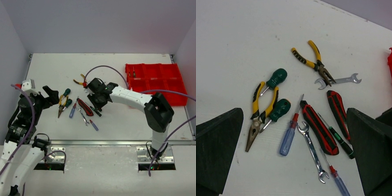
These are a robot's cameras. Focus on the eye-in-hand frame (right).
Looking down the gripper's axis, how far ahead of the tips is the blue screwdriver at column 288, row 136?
8.8 centimeters
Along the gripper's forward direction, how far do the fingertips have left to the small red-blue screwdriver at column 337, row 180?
1.3 centimeters
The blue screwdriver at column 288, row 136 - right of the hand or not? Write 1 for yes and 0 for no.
0
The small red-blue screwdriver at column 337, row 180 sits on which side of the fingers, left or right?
Right
